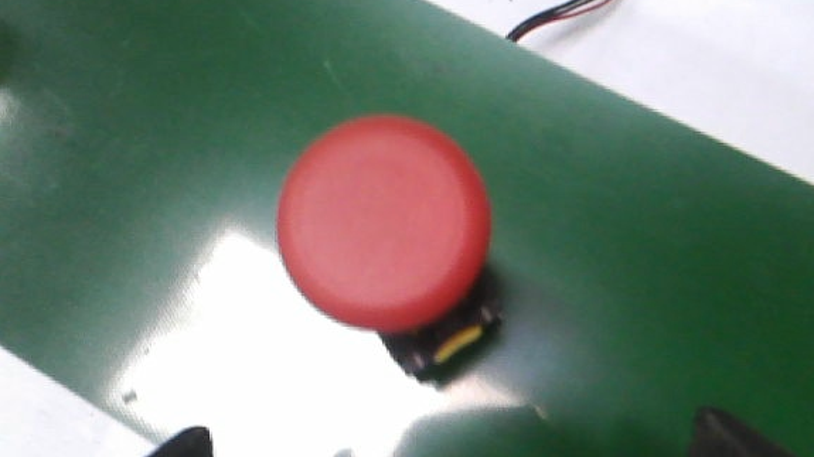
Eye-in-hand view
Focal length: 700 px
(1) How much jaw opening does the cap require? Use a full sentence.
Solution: To grasp the cap, the gripper must open about 0.037 metres.
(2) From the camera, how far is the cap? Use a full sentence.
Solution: The distance from the camera to the cap is 0.116 metres.
